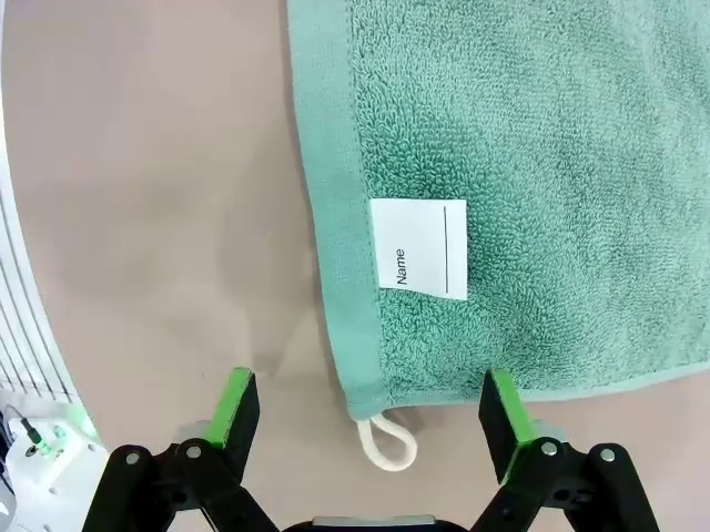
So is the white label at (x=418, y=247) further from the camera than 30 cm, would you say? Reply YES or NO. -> NO
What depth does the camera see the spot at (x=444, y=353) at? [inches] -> 5.7 in
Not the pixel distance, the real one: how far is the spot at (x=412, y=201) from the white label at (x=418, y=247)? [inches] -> 0.6 in
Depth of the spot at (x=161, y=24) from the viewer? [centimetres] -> 10.4 cm
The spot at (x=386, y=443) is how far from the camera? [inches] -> 6.6 in
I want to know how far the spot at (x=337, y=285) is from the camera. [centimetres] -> 13.6 cm
